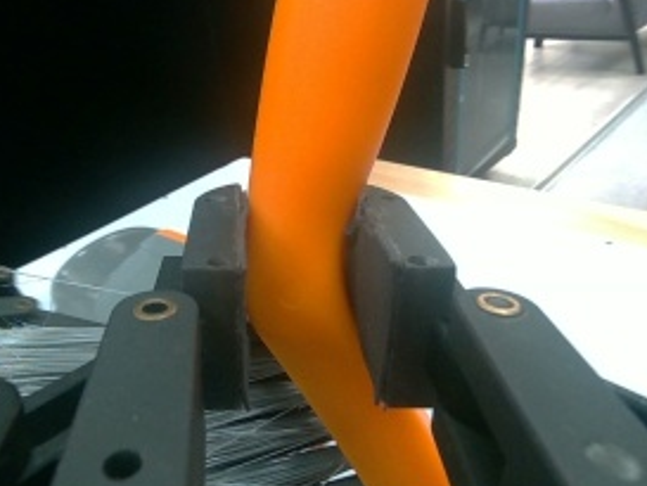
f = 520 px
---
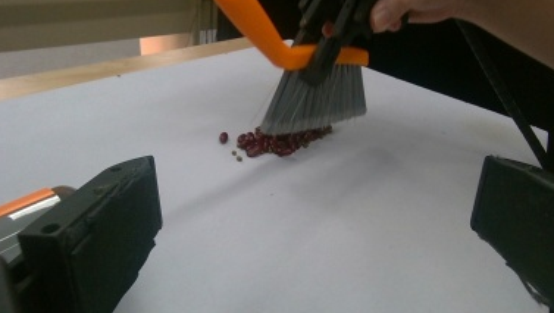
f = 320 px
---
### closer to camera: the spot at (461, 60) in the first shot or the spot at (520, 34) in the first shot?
It's the spot at (461, 60) in the first shot.

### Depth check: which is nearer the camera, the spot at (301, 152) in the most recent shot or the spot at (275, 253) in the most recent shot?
The spot at (275, 253) in the most recent shot, by the look of it.

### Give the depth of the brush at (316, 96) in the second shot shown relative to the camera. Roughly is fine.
The depth is 299 millimetres.

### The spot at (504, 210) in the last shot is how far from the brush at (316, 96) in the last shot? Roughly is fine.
About 230 millimetres apart.

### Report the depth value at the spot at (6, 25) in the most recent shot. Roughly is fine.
The spot at (6, 25) in the most recent shot sits about 1204 millimetres away.

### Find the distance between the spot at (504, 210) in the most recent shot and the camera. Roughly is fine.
81 millimetres or so.

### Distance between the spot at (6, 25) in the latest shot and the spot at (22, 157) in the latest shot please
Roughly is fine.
Somewhere around 1322 millimetres.

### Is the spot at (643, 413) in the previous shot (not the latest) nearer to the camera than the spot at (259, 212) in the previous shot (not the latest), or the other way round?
The closer one is the spot at (643, 413) in the previous shot (not the latest).

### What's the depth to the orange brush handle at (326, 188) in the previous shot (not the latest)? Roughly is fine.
Roughly 88 millimetres.

